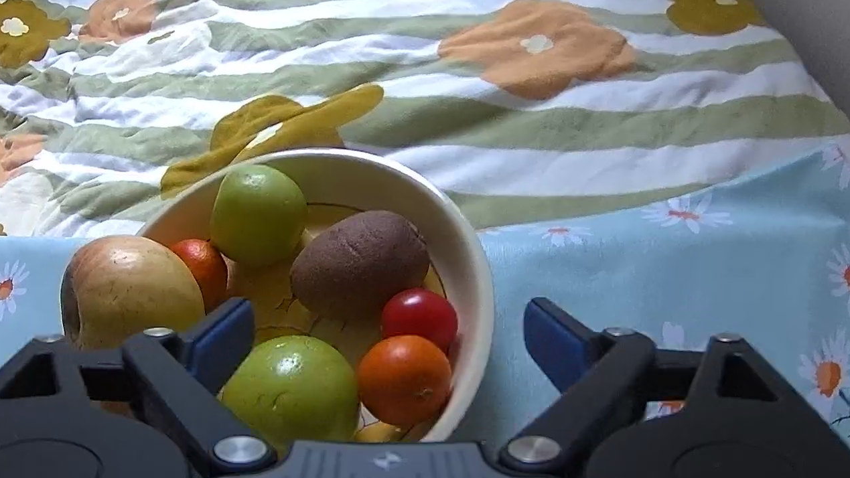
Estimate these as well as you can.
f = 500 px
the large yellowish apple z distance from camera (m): 0.17
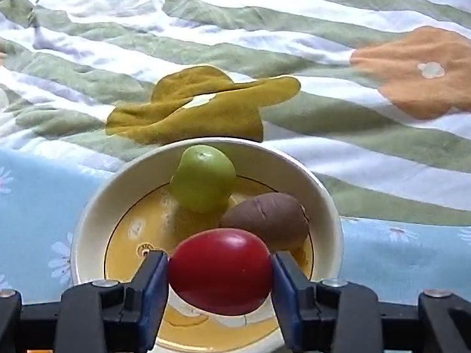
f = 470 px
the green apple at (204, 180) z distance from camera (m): 0.36
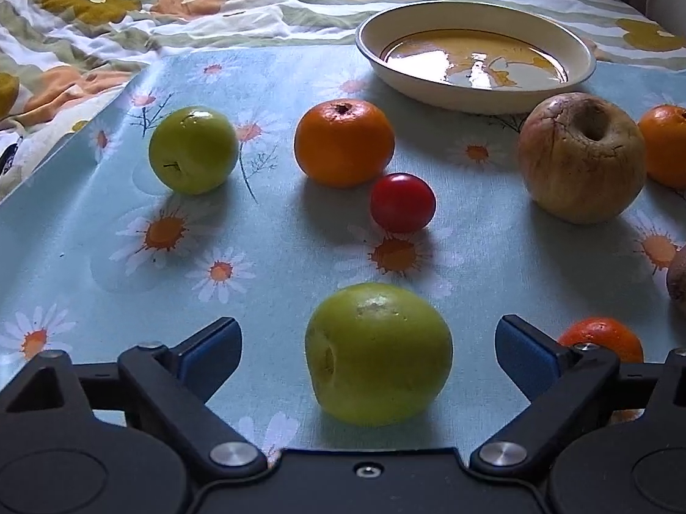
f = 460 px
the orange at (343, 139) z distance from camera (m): 0.24
